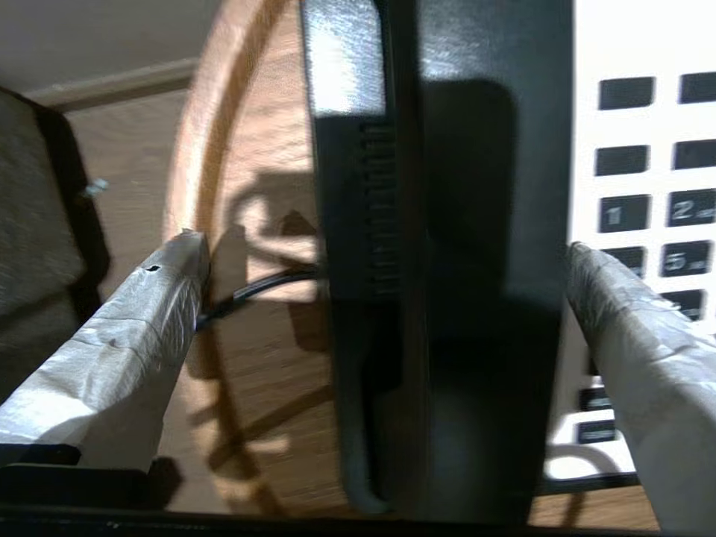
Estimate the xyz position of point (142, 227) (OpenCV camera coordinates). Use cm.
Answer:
(-34.9, -6.6, 76.6)

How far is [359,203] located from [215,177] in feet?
0.22

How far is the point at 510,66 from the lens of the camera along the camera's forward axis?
0.11 m

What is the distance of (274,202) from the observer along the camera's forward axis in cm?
17.3

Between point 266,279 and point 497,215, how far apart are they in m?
0.09

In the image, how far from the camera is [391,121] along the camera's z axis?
125 mm

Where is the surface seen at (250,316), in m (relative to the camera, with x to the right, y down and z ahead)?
(-0.039, 0.018, 0.175)

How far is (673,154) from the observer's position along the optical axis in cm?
13.2

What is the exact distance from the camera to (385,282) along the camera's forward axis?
136 millimetres

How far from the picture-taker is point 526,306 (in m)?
0.12

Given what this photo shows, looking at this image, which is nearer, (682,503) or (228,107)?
(682,503)

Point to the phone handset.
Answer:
(452, 246)

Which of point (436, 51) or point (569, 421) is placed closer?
point (436, 51)

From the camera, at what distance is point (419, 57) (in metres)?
0.11

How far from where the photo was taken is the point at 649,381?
0.09 meters

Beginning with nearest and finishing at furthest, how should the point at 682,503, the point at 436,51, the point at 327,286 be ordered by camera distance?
the point at 682,503 < the point at 436,51 < the point at 327,286

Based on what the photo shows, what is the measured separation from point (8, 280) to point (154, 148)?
0.34 metres

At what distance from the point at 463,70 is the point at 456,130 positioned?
0.54 inches

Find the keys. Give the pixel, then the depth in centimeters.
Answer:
(705, 209), 13.7 centimeters
